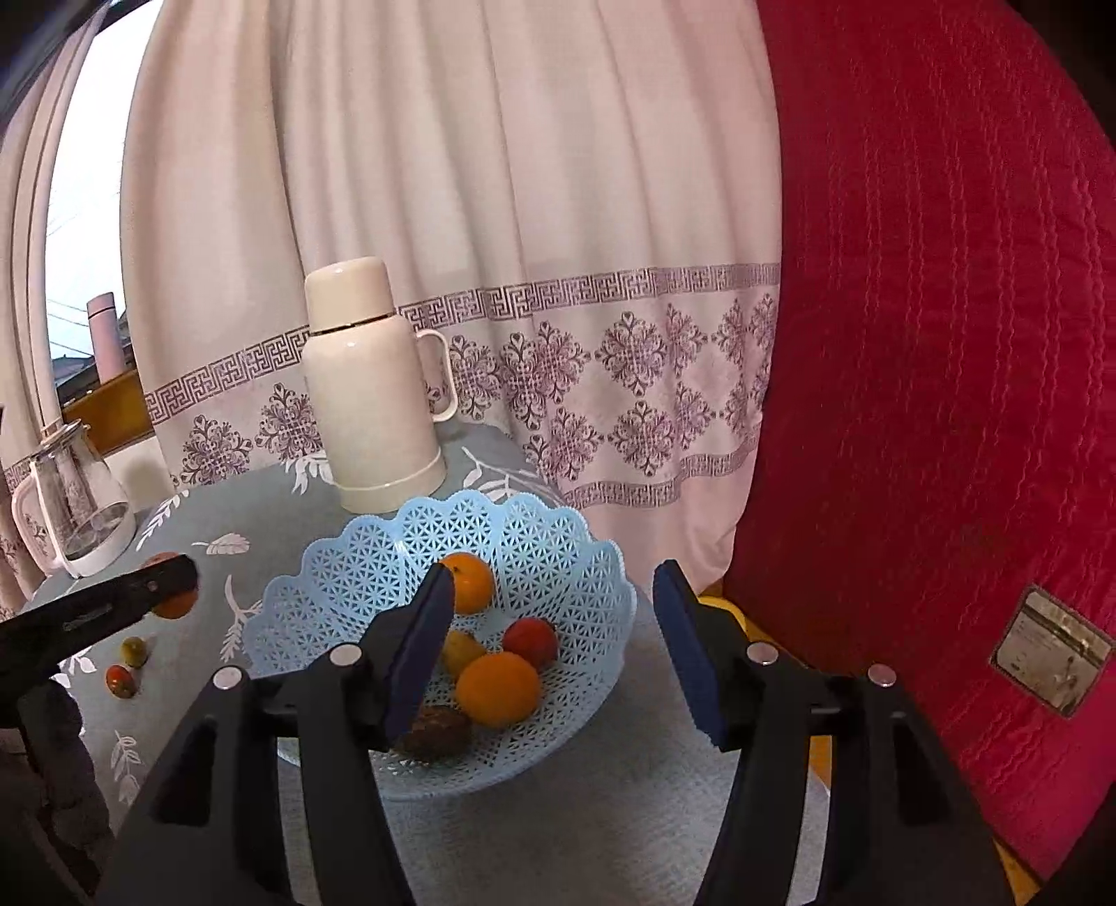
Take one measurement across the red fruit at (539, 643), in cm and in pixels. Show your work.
True size ≈ 3.0 cm
Endpoints: (509, 625), (557, 654)
Size in the image = √((557 − 509)² + (654 − 625)²) = 56 px
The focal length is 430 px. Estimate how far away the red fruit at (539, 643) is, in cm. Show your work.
Depth = focal length × true size / size in the image = 430 × 3.0 / 56 = 23.0 cm
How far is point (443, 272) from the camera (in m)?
0.602
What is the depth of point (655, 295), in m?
0.699
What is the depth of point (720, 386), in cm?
84.3
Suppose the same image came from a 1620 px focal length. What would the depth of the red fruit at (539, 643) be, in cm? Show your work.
Depth = focal length × true size / size in the image = 1620 × 3.0 / 56 = 86.8 cm
